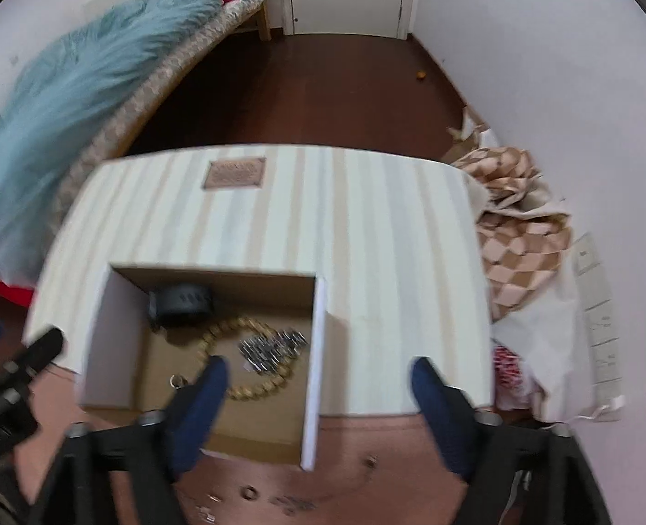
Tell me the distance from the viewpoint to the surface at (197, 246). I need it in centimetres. 27.2 cm
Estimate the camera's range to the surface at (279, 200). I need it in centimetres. 29.6 cm
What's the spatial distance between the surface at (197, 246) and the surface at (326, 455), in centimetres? 23.0 cm
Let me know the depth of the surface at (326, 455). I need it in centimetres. 18.5 cm
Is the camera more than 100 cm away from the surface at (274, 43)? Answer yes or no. yes
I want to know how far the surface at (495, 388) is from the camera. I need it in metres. 0.532 m
